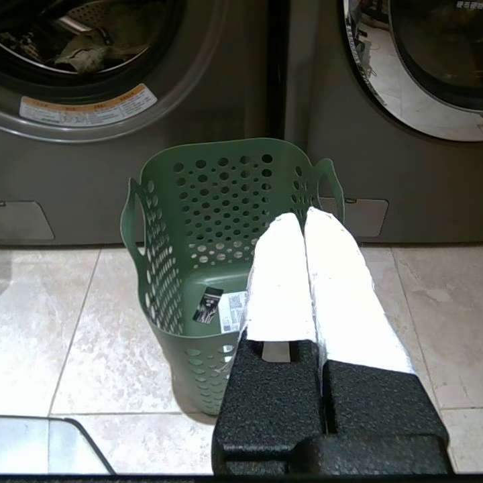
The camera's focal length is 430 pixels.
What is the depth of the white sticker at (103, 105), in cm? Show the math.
True size: about 23.4 cm
Edge pixels: (21, 115), (156, 100)
Size in pixels = sqrt((156 - 21)^2 + (115 - 100)^2) = 136 px
Distance from the camera = focal length * true size / size in pixels = 430 * 23.4 / 136 = 74.0 cm
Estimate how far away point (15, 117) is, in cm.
74.0
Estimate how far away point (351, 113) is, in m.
0.758
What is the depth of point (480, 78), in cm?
71.3
